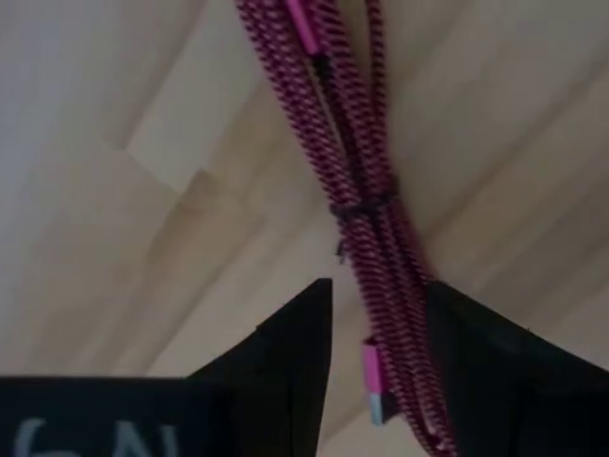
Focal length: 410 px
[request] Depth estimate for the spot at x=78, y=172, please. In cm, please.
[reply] The range from the camera to the spot at x=78, y=172 is 13.9 centimeters.
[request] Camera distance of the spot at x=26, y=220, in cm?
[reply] The spot at x=26, y=220 sits 15.0 centimeters from the camera.
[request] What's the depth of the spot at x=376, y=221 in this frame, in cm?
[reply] From where the picture was taken, the spot at x=376, y=221 is about 11.2 centimeters away.
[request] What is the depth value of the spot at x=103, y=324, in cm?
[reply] The distance between the lens and the spot at x=103, y=324 is 15.9 centimeters.
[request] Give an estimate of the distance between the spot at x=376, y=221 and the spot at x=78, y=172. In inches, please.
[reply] The actual distance between the spot at x=376, y=221 and the spot at x=78, y=172 is close to 3.8 inches.
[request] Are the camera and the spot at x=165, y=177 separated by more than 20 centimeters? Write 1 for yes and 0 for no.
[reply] 0
